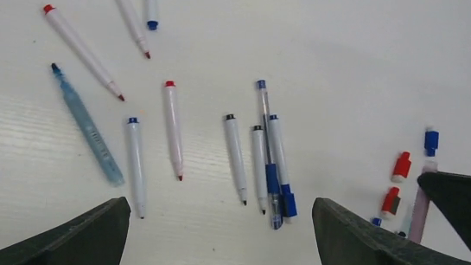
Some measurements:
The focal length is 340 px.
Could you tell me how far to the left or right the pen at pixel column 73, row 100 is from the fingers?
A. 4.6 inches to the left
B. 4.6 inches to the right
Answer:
A.
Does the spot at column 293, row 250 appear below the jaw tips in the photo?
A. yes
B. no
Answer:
A.
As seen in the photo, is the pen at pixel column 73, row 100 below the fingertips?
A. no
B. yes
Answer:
A.
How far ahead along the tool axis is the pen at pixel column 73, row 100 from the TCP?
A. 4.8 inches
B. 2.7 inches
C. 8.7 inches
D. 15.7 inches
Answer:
A.
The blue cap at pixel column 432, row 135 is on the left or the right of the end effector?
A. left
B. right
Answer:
B.
